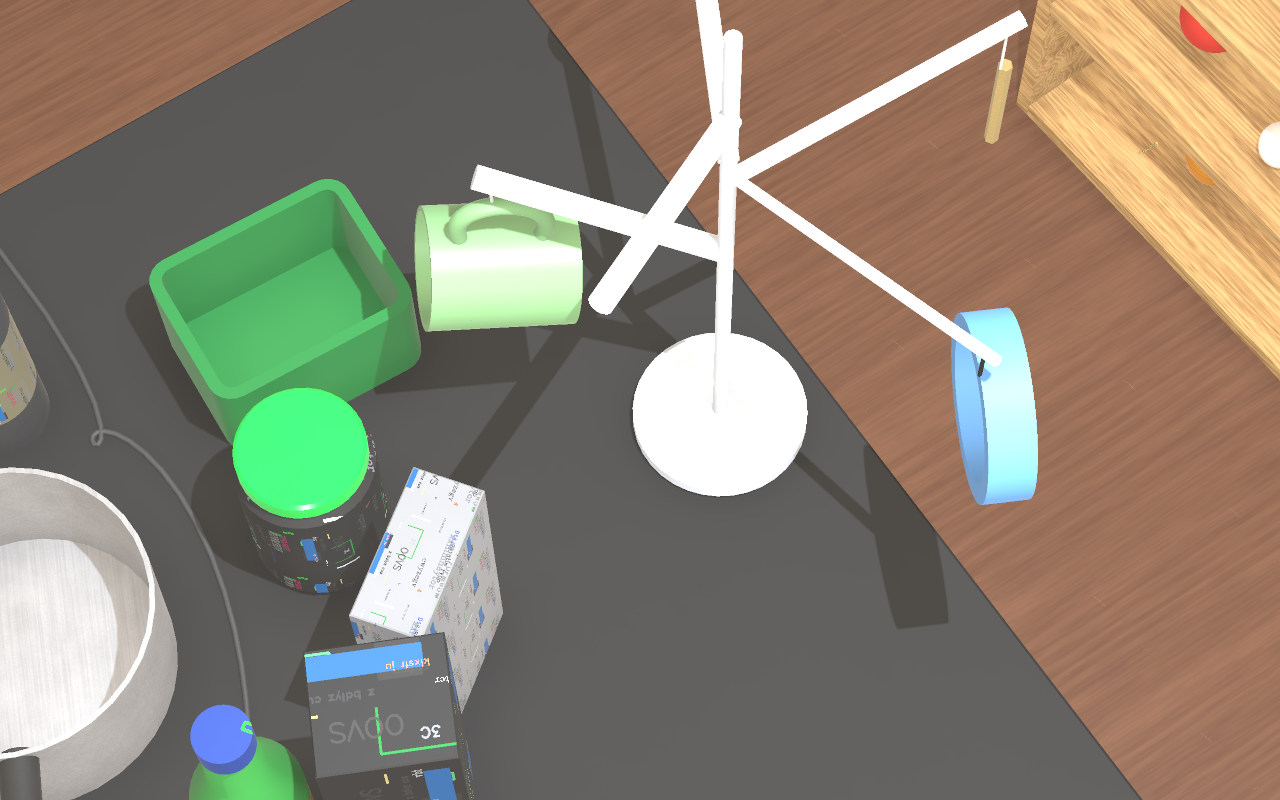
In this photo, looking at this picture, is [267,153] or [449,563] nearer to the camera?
[449,563]

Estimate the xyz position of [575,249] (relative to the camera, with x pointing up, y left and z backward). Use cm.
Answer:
(8.1, 3.5, -154.9)

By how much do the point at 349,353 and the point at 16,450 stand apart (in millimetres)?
213

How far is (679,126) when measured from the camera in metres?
2.874

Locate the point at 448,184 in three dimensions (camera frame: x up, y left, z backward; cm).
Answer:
(13.4, 11.9, -177.5)

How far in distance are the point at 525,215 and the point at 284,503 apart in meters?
0.206

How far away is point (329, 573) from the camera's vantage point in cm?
163.0

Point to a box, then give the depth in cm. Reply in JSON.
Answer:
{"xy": [435, 575], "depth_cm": 147.1}

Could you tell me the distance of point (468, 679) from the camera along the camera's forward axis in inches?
63.59

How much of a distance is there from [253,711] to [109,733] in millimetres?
99

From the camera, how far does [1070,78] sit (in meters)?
2.874

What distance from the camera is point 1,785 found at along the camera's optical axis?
1.518 metres

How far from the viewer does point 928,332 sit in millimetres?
2773

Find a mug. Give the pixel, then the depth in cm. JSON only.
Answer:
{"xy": [496, 266], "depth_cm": 153.9}

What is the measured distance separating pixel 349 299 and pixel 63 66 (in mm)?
1273

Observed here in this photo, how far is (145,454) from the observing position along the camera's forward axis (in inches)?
66.79

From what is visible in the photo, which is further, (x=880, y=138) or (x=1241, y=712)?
(x=880, y=138)

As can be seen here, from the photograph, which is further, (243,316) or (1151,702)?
(1151,702)

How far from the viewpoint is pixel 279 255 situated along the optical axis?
1.727 m
